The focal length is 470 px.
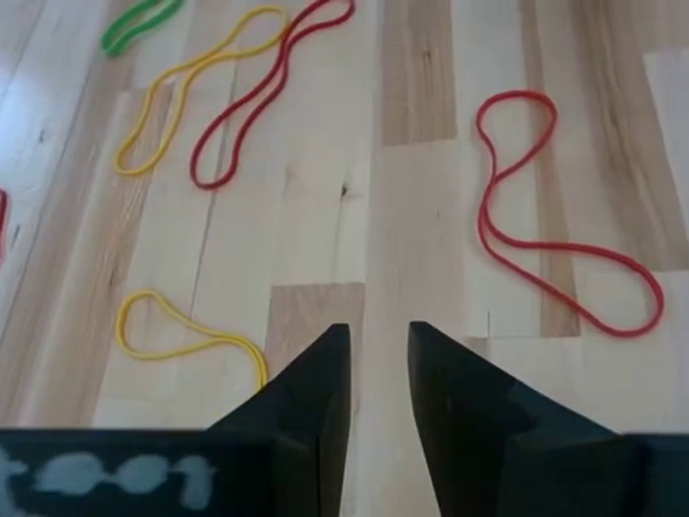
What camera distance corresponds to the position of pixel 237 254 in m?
0.238

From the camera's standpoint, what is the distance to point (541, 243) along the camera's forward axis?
19.7 centimetres

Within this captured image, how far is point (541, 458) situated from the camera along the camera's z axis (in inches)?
1.98

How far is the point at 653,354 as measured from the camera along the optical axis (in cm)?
17.1

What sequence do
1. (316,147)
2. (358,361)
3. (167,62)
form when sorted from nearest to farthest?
(358,361)
(316,147)
(167,62)

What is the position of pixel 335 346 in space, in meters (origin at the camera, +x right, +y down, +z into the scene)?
(-0.002, 0.017, 0.091)

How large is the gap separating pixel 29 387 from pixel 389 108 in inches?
9.49

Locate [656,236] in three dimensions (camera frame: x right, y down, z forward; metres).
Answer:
(0.126, -0.009, 0.187)

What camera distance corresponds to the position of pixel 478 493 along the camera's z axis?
66mm

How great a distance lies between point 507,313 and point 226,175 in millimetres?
166

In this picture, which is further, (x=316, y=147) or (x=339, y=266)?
(x=316, y=147)

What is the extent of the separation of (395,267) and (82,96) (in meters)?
0.266

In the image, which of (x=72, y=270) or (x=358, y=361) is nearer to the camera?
(x=358, y=361)

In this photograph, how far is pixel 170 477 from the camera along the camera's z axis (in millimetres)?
35

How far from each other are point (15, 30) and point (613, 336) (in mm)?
488

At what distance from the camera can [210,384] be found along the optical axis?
214 millimetres

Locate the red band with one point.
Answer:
[567, 246]

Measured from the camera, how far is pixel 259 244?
9.34 inches
